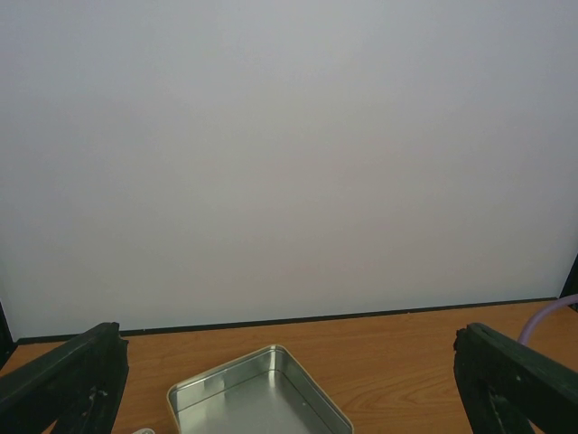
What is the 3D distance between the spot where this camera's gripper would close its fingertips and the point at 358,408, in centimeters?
49.6

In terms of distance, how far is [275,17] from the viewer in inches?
19.76

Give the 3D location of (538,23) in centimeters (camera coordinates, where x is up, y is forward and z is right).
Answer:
(32.2, 57.9, 41.8)

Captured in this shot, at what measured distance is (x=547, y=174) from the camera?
0.711 m

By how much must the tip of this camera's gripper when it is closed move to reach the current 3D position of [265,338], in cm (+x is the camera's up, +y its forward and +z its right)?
(-18.4, 54.7, -3.8)

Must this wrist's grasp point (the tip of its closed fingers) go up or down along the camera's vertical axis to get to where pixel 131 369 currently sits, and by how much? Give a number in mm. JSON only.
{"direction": "down", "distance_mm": 206}

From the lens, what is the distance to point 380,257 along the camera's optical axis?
71.2 cm

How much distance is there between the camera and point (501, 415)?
0.080 m

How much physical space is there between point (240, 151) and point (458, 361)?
0.511m

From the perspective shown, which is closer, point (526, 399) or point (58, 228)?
point (526, 399)

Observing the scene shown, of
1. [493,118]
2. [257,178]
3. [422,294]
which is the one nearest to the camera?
[257,178]

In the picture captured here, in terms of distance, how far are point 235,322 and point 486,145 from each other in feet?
1.934

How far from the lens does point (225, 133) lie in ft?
1.822

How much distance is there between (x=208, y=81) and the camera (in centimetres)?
52.0

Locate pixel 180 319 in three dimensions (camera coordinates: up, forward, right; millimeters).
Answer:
(-195, 679, -204)

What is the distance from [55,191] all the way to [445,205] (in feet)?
2.258

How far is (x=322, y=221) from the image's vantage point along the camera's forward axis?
0.652m

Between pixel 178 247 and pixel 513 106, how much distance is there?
0.651 m

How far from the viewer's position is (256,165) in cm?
58.6

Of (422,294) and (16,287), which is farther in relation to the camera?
(422,294)

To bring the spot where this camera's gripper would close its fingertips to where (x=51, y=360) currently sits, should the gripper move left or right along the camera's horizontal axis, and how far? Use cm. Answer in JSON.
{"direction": "left", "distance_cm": 5.0}

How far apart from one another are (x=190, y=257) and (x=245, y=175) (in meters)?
0.178

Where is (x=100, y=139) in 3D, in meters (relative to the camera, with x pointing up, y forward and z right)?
(0.117, 0.524, -0.277)

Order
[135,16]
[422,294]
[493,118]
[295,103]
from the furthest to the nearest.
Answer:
[422,294] → [493,118] → [295,103] → [135,16]

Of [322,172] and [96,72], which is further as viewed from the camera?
[322,172]

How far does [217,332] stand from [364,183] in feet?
1.258

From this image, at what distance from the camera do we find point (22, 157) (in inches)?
20.24
